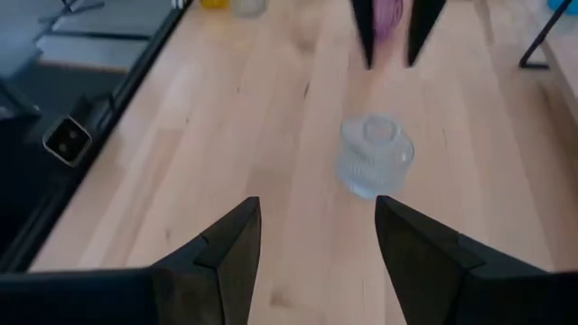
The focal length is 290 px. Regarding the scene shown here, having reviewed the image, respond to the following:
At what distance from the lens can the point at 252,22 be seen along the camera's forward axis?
47.3 centimetres

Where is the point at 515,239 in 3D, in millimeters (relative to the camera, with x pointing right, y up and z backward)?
(205, -69, -262)

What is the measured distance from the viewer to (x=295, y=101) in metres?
0.370

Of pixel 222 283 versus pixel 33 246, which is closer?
pixel 222 283

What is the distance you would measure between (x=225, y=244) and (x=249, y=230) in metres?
0.014

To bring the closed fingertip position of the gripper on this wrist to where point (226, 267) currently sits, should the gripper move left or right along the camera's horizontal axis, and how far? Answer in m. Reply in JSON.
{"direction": "left", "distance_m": 0.024}

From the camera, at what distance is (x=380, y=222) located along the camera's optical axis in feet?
0.327

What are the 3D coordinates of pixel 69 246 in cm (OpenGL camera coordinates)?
(-21.3, -8.1, -28.5)

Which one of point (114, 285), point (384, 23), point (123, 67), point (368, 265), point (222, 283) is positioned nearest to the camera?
point (114, 285)

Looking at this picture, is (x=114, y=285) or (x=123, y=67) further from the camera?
(x=123, y=67)

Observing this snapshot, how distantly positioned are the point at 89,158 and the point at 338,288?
1.006 ft

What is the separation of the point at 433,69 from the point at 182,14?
40.9 centimetres

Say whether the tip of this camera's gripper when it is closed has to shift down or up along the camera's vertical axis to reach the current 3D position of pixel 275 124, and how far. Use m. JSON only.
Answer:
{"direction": "up", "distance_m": 0.065}

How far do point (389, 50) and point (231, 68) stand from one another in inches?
8.83

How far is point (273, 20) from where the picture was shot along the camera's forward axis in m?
0.470

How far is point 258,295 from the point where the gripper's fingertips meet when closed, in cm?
17.4

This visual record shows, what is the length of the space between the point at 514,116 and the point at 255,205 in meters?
0.369

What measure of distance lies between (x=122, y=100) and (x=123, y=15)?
278mm

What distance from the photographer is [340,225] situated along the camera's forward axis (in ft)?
0.918

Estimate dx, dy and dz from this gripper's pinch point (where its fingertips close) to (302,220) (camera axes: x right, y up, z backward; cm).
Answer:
(0.3, -3.7, -17.6)

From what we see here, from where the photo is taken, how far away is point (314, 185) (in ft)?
0.999

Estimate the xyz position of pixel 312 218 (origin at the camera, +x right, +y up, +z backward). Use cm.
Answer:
(2.3, -5.3, -28.6)

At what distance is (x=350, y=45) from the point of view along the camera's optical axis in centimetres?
42.4

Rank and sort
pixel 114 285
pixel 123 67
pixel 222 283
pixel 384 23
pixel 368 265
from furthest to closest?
pixel 123 67, pixel 384 23, pixel 368 265, pixel 222 283, pixel 114 285

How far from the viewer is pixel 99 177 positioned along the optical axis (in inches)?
12.87

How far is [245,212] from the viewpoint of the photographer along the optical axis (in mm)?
89

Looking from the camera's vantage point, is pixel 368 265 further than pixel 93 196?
No
